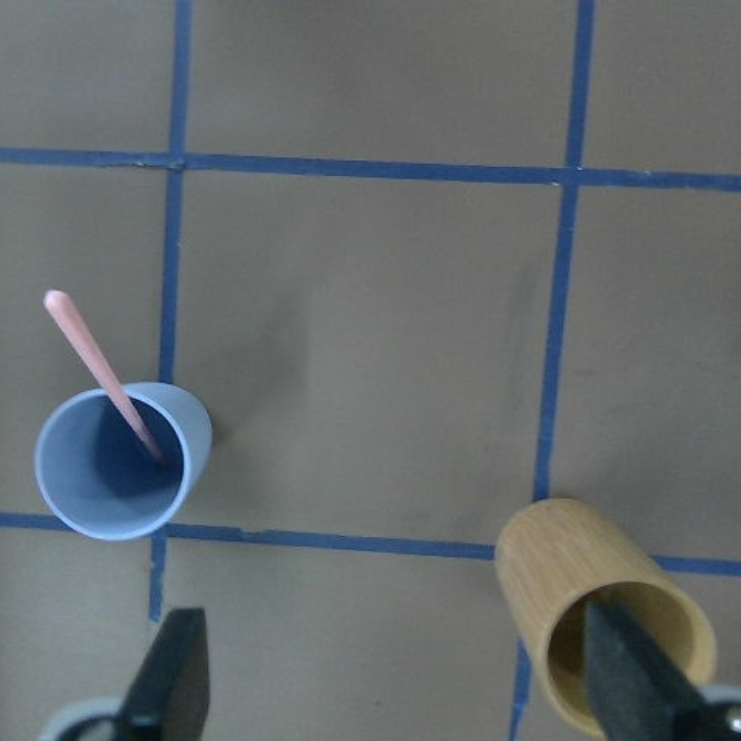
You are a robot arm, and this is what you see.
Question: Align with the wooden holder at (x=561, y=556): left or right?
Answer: Right

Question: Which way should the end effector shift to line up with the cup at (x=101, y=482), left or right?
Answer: Left

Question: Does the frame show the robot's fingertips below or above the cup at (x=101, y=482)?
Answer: Below

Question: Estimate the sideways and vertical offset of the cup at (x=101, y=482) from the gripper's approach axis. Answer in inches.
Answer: Left 5.9 in and down 1.4 in

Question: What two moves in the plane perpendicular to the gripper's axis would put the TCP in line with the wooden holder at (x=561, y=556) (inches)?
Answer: Right 4.0 in and down 2.4 in

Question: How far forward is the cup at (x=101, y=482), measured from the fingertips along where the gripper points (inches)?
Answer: 9.8 in

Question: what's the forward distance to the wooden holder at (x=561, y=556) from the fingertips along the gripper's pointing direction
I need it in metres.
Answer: 0.202 m

